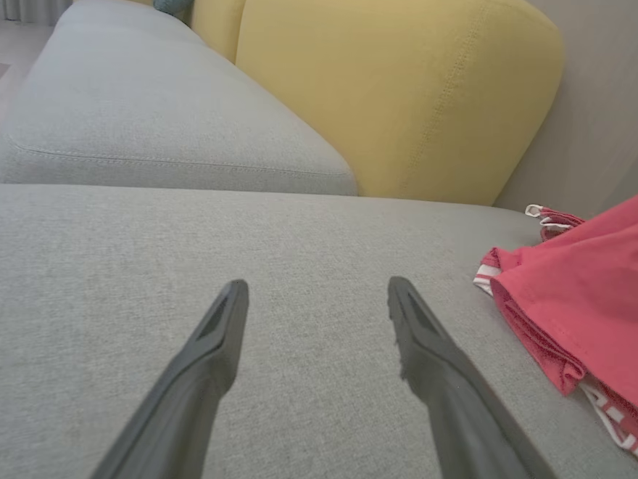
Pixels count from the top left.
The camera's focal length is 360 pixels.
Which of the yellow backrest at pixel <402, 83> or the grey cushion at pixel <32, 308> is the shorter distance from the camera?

grey cushion

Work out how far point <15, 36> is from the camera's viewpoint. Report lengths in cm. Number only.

223.5

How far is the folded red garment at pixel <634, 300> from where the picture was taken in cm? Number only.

24.8

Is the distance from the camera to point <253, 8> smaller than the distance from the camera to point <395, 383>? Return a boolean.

False

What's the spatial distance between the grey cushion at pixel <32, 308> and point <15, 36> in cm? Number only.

305.8

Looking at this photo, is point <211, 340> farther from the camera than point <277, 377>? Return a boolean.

False

